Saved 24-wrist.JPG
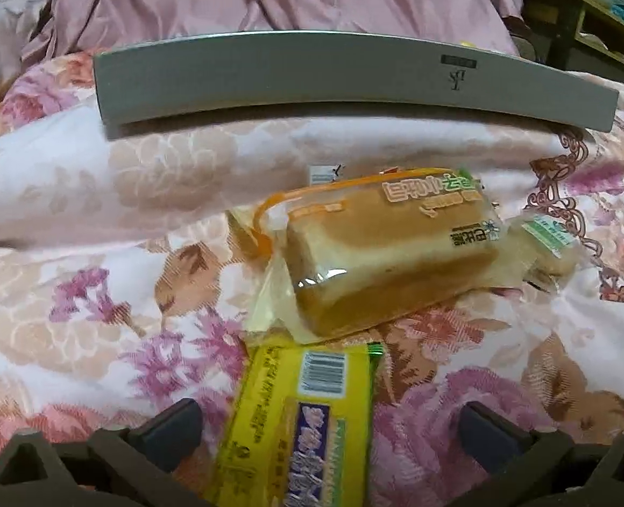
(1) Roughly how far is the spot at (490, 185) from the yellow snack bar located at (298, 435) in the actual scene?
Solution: I get 8.5 inches.
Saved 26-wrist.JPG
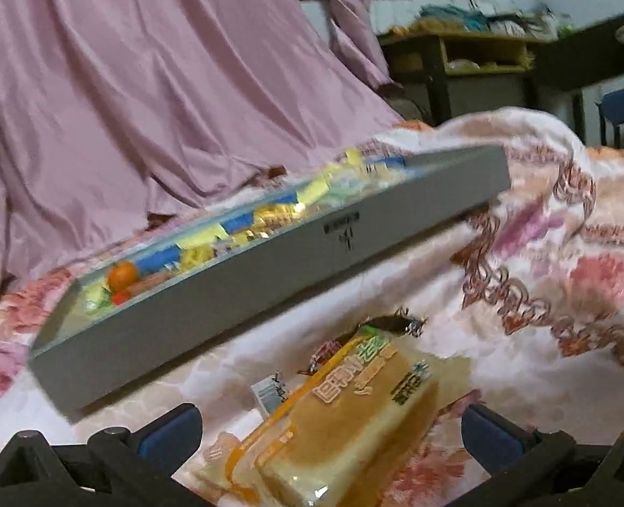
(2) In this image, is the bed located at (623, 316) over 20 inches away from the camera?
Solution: Nope
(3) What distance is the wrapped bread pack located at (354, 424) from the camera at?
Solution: I'd estimate 6.4 inches.
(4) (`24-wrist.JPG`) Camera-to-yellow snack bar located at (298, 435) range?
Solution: About 4.9 inches.
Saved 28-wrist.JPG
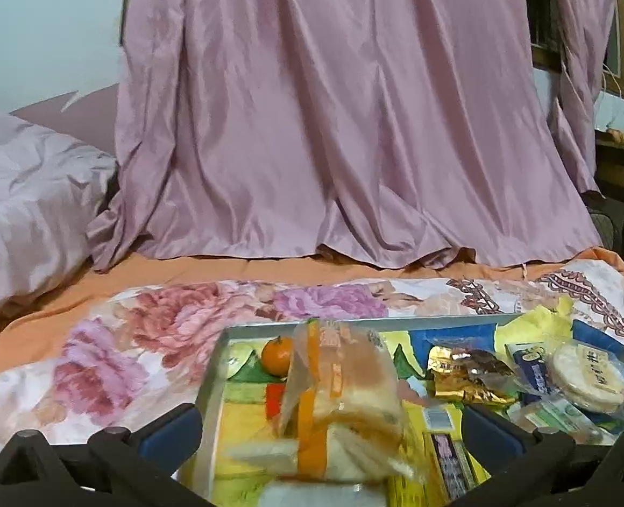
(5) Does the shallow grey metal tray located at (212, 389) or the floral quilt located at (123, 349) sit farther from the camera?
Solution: That's the floral quilt.
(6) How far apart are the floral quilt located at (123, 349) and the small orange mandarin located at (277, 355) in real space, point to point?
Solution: It comes to 6.3 inches.
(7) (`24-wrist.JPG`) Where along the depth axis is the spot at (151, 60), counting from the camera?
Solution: The camera is 6.3 inches from the spot at (151, 60).
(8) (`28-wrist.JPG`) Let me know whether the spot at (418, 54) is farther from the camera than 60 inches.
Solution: Nope
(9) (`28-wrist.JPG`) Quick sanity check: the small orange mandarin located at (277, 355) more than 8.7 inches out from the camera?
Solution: Yep
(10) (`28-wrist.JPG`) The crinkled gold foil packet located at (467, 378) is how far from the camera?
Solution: It's roughly 10.6 inches from the lens.
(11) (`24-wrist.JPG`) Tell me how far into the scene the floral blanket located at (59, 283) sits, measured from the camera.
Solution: I'd estimate 6.5 inches.
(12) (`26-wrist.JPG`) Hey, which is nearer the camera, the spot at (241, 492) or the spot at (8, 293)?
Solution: The spot at (241, 492) is the nearer one.
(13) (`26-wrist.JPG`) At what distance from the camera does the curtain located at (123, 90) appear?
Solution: Approximately 29.5 inches.
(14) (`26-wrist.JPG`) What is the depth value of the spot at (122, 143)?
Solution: About 32.1 inches from the camera.
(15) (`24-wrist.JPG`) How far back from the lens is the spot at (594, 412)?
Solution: Close to 5.5 inches.
